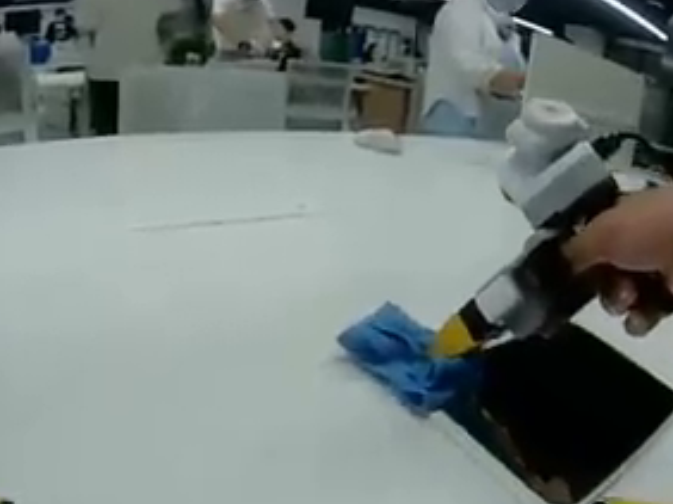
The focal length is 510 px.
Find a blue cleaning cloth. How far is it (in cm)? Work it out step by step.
Location: (394, 357)
Edges: (353, 323), (465, 400)
Apparent size = sqrt((465 - 353)**2 + (400 - 323)**2) = 136 px
Physical size ~ 10.9 cm
Distance = focal length * physical size / apparent size = 510 * 10.9 / 136 = 40.9 cm
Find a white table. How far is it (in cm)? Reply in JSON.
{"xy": [158, 359], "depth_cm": 41.0}
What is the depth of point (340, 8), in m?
3.57
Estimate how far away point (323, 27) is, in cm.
362.7
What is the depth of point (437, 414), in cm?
36.0
